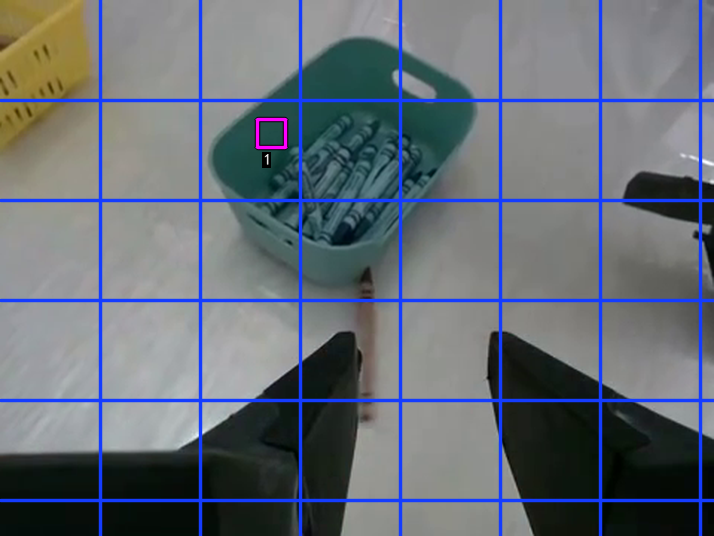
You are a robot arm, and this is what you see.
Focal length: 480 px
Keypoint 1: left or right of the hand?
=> The answer is left.
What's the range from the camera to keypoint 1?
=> The depth is 0.295m.
